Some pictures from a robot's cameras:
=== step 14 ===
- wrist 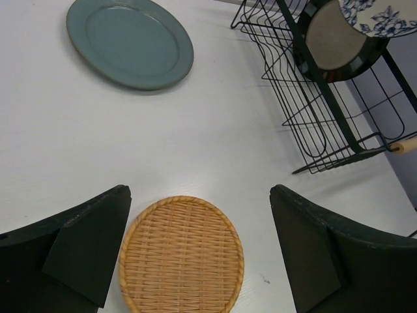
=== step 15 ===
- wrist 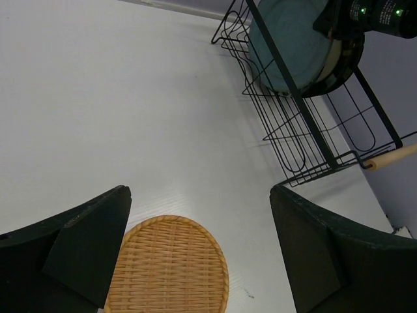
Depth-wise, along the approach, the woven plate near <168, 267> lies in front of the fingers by 2.4cm.
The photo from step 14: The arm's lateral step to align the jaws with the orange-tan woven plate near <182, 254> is 3.2cm left.
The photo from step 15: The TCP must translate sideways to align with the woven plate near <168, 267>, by 5.2cm left.
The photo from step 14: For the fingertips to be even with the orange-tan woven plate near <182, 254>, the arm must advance 3.8cm.
